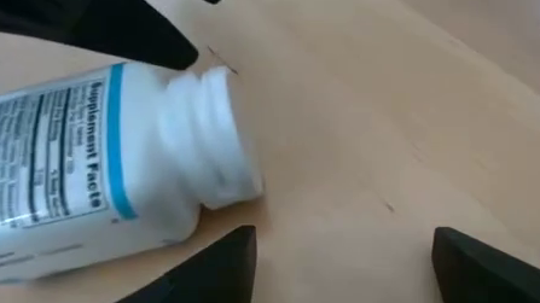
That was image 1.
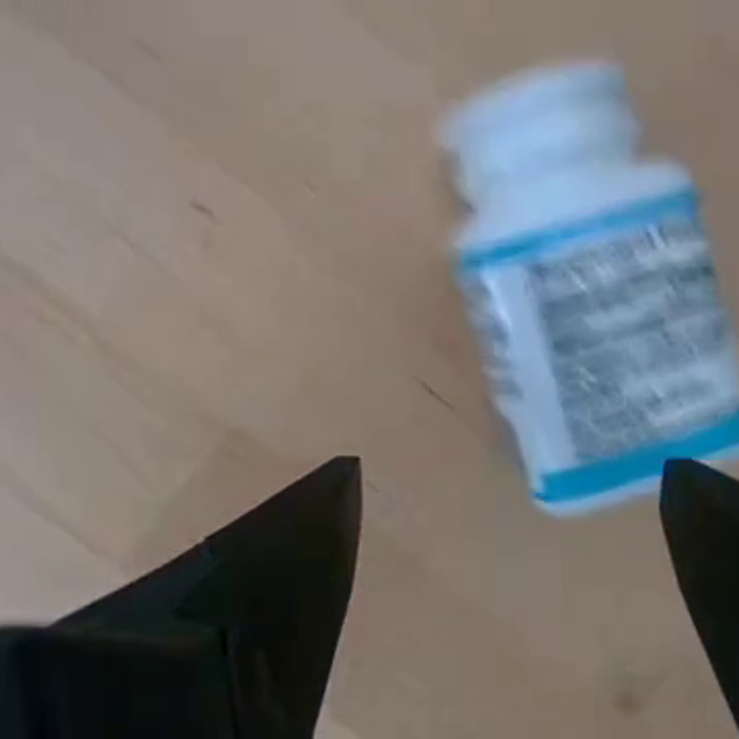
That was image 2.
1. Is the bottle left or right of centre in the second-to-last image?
left
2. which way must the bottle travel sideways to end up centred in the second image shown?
left
